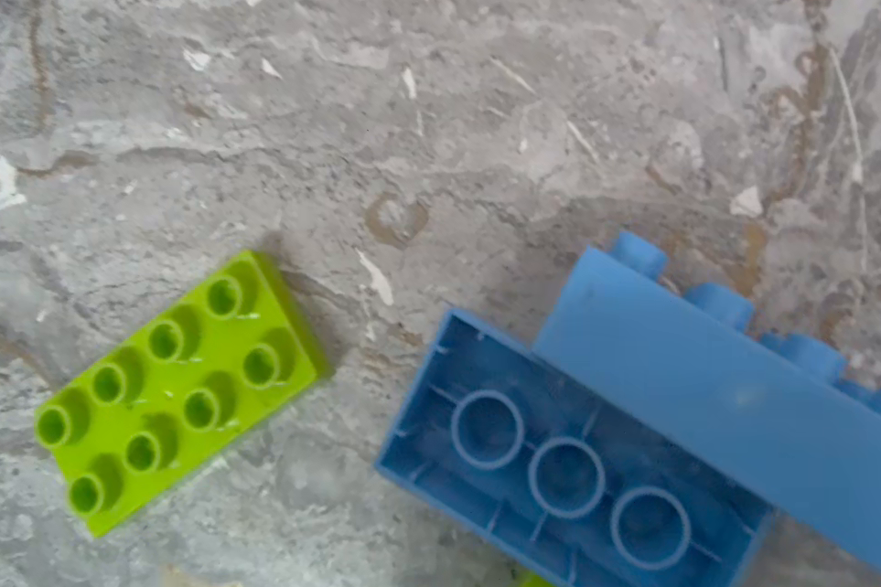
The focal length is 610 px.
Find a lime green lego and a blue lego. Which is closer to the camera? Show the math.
Lime green lego: pixel (223, 356), depth ≈ 13.9 cm
Blue lego: pixel (510, 447), depth ≈ 11.2 cm
Depths: 11.2 < 13.9
Closer: blue lego
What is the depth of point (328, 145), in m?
0.149
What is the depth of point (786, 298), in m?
0.128
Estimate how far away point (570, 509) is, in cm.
10.6
